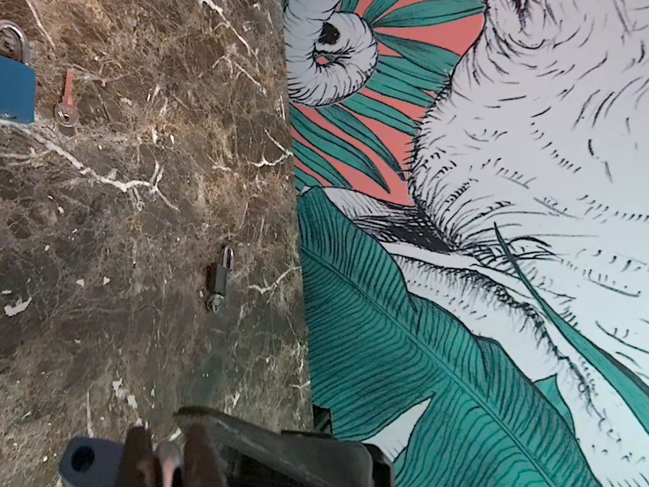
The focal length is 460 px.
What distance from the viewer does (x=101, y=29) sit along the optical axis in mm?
346

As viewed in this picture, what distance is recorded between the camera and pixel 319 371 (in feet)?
2.86

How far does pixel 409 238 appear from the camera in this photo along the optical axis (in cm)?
82.4

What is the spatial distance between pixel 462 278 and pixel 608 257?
0.554ft

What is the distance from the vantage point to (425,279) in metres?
0.82

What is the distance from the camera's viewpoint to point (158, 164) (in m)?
0.42

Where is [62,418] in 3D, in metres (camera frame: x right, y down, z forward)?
(-0.181, 0.117, 0.301)

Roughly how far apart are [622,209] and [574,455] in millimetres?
309

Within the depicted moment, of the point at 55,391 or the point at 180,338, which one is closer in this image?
the point at 55,391

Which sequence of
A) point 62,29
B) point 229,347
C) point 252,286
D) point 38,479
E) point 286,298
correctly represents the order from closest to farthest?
point 38,479, point 62,29, point 229,347, point 252,286, point 286,298

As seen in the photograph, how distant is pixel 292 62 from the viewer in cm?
86.8

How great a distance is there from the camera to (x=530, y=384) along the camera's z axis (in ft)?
2.59

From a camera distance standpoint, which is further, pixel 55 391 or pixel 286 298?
pixel 286 298

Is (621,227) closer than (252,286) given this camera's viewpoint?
No

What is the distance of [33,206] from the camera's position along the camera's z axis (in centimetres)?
27.7

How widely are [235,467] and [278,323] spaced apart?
50.3 centimetres

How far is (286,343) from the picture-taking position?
0.71 meters

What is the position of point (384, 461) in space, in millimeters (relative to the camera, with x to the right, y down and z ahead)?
(21, 86, 229)

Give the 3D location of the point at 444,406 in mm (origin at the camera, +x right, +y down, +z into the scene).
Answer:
(162, 223, 821)

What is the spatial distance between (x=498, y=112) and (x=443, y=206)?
14.9 centimetres

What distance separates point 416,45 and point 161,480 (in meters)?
0.83

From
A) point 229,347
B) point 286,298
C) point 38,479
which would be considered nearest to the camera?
point 38,479

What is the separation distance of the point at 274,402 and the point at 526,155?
486mm
